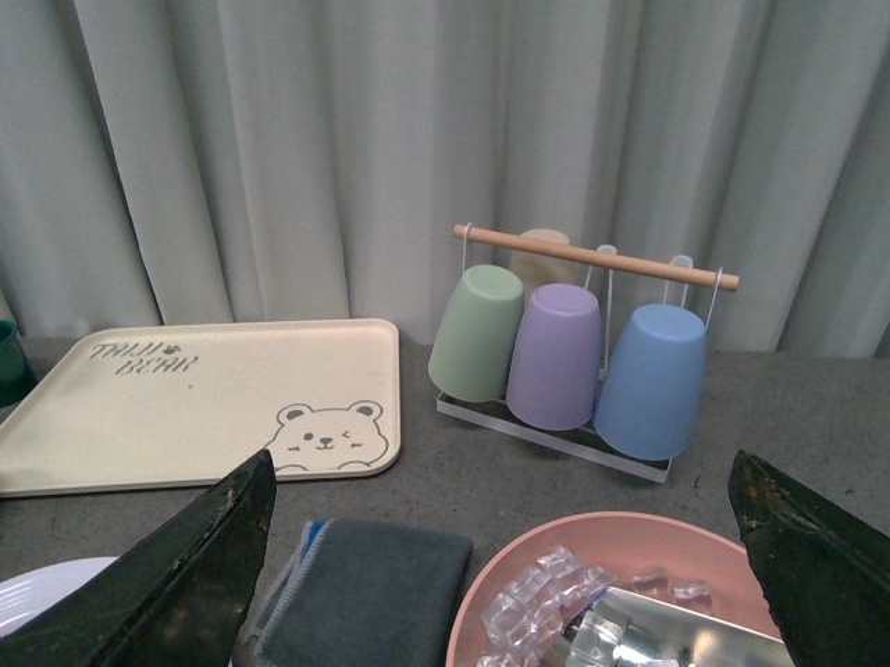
How far is the white plate seen at column 29, row 594 from me, looking through this camera?
(a) 4 cm
(b) 17 cm
(c) 36 cm
(d) 8 cm
Answer: c
Right or left: which way to slide the gripper toward the white plate seen at column 29, row 594?
(a) left
(b) right
Answer: a
In the image, to point at the white plate seen at column 29, row 594, up or down for the end effector?
(a) down
(b) up
Answer: a
